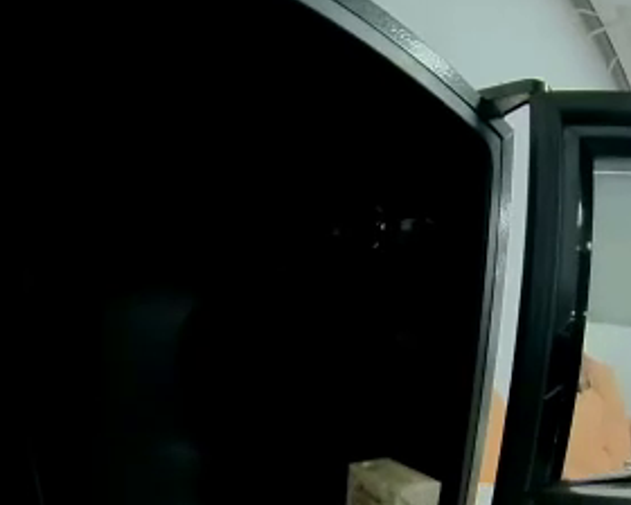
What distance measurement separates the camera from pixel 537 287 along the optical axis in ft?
0.576

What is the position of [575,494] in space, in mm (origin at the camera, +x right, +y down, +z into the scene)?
(94, 84, 78)

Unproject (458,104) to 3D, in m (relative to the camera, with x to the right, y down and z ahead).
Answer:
(0.087, -0.100, 0.214)

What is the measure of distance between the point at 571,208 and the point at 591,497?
0.173 m

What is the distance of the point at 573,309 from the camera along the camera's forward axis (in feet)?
0.565

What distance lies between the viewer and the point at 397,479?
16.6cm

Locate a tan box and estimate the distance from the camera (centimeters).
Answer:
(397,492), 15.3 centimeters

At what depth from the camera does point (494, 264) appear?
0.220m

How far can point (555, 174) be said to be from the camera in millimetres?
185

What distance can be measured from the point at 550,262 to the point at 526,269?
1.6cm

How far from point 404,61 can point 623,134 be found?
14.2cm

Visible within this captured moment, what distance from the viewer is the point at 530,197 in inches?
7.55

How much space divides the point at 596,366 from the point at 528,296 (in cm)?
155.7

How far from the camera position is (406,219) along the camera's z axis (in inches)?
9.81

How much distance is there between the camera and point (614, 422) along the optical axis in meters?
0.961
